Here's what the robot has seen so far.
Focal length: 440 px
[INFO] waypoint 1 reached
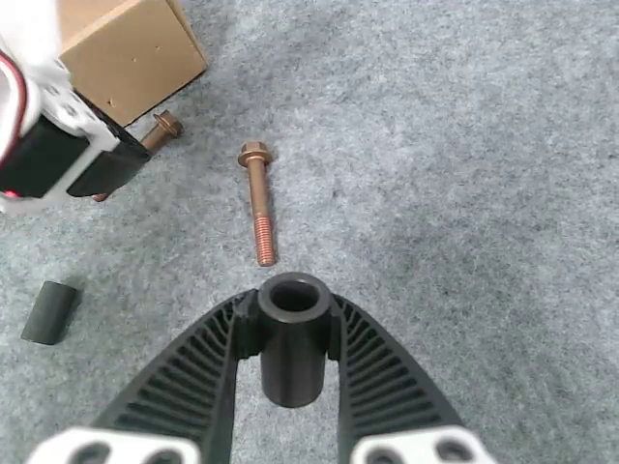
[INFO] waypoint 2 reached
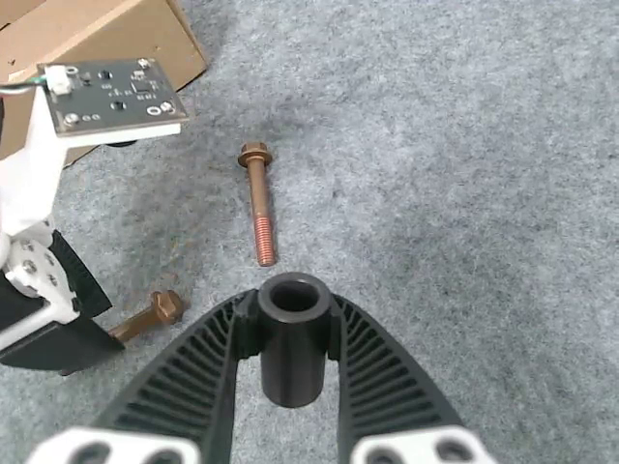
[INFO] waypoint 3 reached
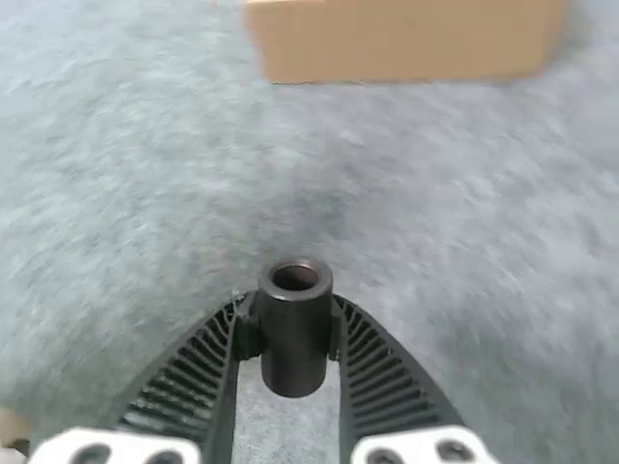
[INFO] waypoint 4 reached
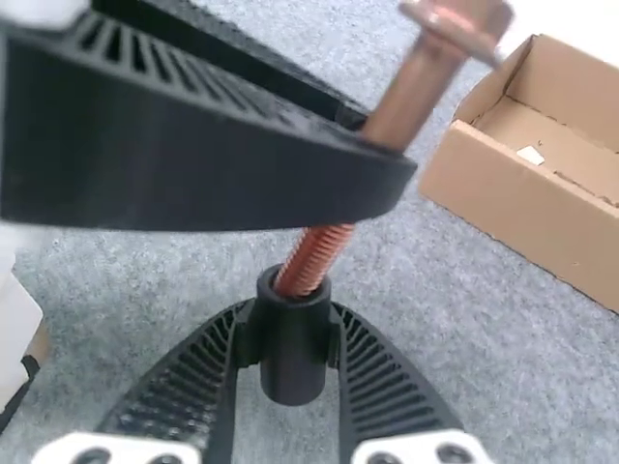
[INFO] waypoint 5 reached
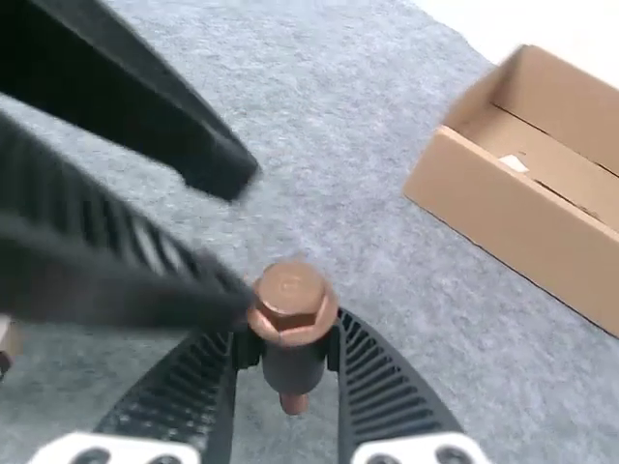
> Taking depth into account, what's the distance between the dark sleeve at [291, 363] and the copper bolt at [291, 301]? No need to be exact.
2 cm
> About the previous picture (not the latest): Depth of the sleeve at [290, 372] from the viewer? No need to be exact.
12 cm
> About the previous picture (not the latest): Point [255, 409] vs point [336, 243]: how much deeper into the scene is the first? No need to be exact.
11 cm
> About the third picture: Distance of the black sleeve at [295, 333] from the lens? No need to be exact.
11 cm
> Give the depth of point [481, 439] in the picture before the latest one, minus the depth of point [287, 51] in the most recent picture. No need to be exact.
-17 cm
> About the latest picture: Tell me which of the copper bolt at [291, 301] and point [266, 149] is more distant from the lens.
point [266, 149]
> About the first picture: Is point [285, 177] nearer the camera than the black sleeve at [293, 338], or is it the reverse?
the black sleeve at [293, 338]
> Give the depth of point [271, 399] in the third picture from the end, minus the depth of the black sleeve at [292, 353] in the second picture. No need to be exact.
10 cm
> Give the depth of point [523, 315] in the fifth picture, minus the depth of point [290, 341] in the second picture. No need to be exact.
17 cm
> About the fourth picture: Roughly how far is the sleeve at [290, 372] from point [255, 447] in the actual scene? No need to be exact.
11 cm
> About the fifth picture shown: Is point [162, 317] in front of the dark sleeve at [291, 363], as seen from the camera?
yes
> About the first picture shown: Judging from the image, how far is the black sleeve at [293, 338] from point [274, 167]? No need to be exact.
16 cm
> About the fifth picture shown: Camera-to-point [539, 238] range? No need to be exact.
28 cm
